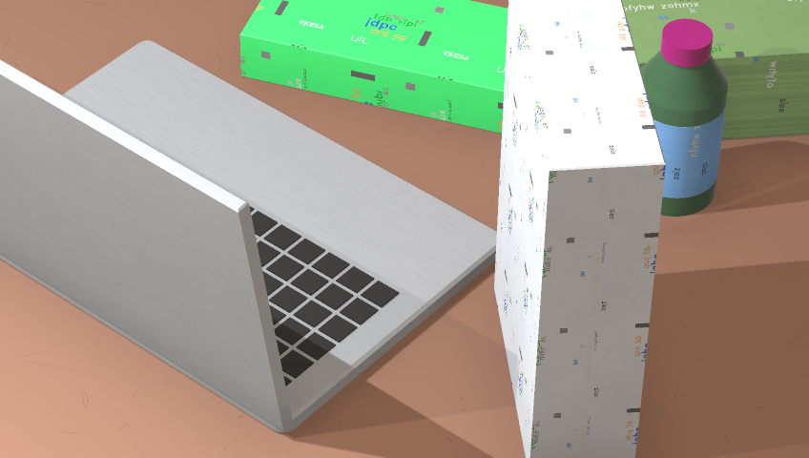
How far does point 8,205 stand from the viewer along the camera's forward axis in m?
1.535

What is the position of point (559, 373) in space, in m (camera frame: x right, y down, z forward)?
(0.083, 0.077, 1.421)

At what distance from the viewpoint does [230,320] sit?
1436 mm

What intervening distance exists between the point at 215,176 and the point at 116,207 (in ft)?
0.674

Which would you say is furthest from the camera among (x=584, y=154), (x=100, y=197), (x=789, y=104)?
(x=789, y=104)

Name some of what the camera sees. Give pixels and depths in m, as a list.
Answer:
- laptop [197, 238]: 1.396 m
- bottle [687, 114]: 1.581 m

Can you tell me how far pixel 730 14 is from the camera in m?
1.676

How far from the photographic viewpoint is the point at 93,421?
1500 millimetres

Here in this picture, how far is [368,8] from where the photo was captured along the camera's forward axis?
1.729 m

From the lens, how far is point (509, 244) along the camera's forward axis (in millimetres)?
1497

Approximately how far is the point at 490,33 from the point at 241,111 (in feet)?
0.550

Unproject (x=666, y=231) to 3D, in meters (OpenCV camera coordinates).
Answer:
(0.159, 0.001, 1.625)

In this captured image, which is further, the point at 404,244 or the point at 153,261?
the point at 404,244

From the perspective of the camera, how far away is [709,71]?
1581 mm

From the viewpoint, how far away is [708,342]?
5.098ft

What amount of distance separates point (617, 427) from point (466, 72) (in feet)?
1.038

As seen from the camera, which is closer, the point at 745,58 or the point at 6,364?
the point at 6,364

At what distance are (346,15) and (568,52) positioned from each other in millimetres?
354
